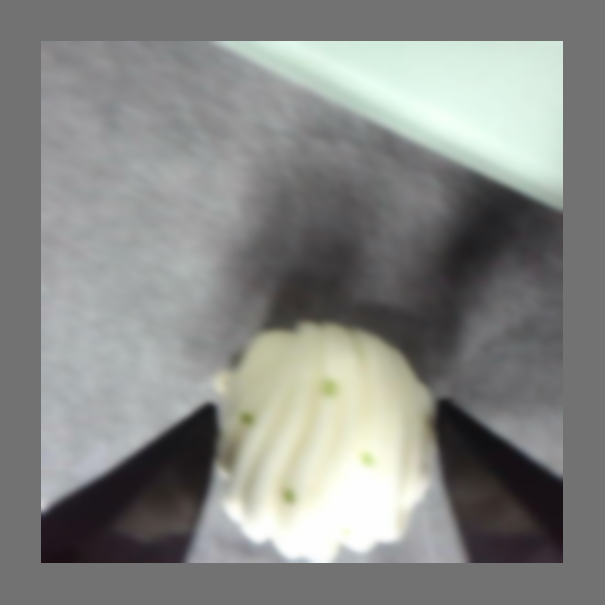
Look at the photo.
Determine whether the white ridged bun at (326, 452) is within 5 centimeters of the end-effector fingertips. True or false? True.
